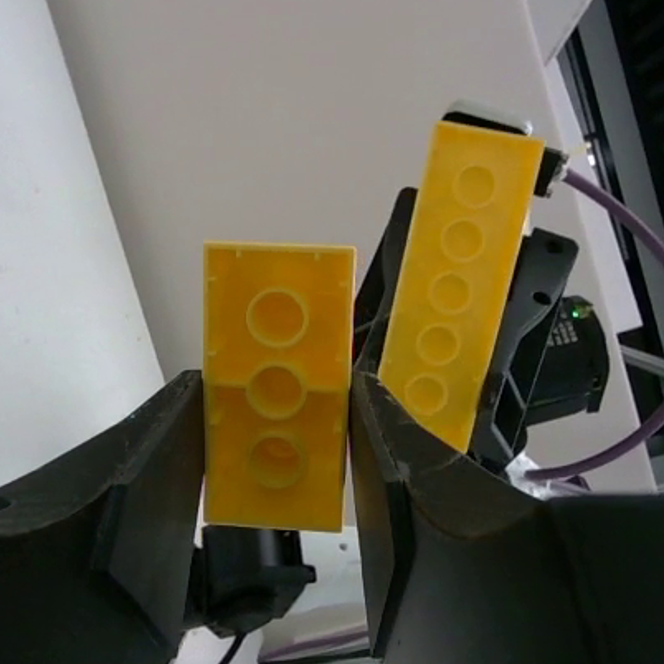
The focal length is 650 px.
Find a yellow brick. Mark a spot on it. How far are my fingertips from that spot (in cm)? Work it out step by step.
Where the fingertips would meet: at (287, 385), depth ≈ 14.9 cm
Yellow brick: at (471, 205), depth ≈ 18.9 cm
Forward = object depth − fingertip depth = 18.9 − 14.9 = 4.0 cm
Right of the fingertips ≈ 5.2 cm
Down from the fingertips ≈ -4.8 cm
Straight-line distance = √(forward² + right² + down²) = √(4.0² + 5.2² + (-4.8)²) = 8.1 cm
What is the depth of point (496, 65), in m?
0.759
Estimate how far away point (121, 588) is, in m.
0.076
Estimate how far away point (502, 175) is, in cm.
18.6
